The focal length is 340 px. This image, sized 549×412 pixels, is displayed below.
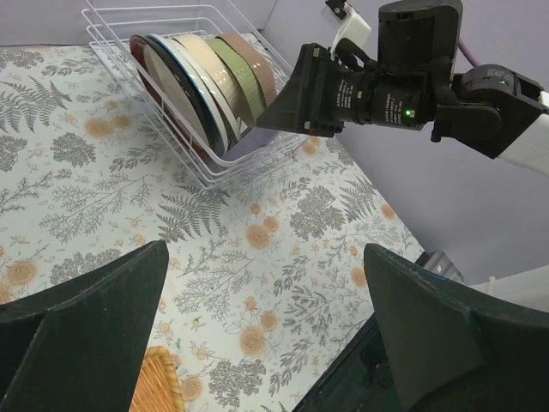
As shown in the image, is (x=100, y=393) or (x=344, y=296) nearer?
(x=100, y=393)

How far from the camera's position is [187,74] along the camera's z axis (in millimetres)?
423

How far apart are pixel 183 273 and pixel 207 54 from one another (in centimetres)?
31.7

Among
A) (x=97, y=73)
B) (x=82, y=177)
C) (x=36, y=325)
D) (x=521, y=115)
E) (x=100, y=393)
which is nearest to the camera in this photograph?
(x=36, y=325)

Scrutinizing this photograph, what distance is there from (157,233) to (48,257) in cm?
14.0

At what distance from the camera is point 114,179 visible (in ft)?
1.671

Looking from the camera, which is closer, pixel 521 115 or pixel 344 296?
pixel 521 115

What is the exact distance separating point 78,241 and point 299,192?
40.4cm

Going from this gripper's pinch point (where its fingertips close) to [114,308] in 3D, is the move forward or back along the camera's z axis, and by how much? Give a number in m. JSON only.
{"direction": "back", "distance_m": 0.050}

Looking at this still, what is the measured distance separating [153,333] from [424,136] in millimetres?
654

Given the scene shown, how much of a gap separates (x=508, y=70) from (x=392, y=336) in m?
0.335

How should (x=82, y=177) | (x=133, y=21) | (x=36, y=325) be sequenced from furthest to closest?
(x=133, y=21) > (x=82, y=177) > (x=36, y=325)

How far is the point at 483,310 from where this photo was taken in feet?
0.246

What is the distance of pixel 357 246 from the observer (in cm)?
68.5

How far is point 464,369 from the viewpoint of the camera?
0.074 m

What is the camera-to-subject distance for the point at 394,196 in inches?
32.75

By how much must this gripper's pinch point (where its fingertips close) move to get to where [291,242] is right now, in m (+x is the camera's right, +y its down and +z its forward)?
(0.044, 0.043, 0.462)

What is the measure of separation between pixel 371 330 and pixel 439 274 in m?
0.281

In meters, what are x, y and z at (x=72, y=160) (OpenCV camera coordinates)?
(-0.289, -0.071, 0.493)

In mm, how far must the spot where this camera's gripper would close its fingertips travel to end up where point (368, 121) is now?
279

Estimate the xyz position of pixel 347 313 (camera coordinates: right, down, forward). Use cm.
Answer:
(14.2, 18.5, 59.4)

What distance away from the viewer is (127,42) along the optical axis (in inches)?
26.08

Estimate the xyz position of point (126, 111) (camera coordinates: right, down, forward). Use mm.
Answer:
(-245, -170, 580)

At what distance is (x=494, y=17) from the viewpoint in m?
0.577

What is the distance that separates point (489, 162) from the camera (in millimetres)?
660

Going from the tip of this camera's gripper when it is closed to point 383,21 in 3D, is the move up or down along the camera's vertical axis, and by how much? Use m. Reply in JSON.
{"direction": "up", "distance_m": 0.192}

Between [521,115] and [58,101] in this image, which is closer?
[521,115]
